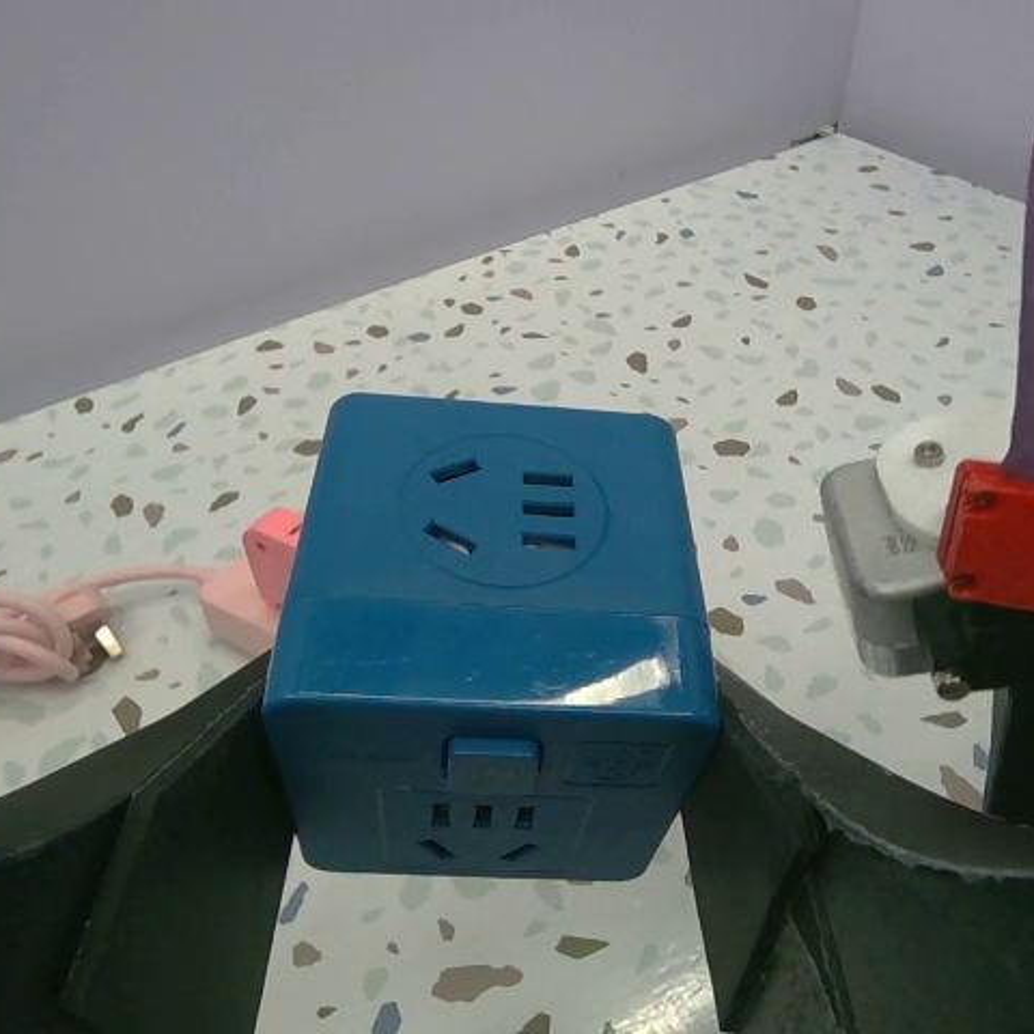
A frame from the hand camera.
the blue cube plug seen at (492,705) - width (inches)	2
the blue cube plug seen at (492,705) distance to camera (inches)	4
